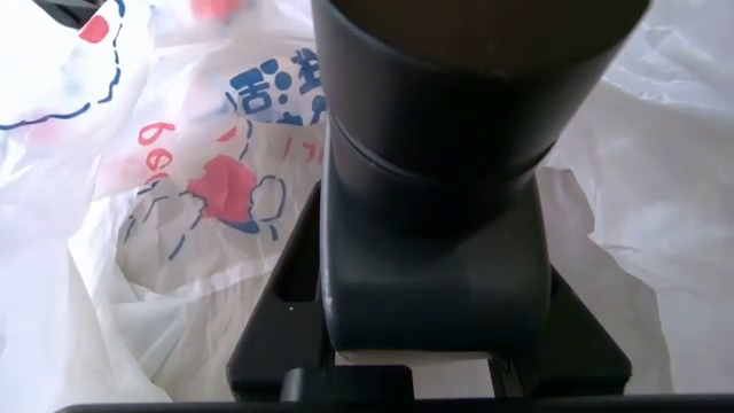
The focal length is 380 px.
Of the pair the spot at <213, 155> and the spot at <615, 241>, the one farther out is the spot at <213, 155>.
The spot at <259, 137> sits 0.21 m from the camera.
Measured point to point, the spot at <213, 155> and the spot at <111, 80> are 0.08 m apart.
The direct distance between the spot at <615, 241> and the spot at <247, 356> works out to 0.14 m.
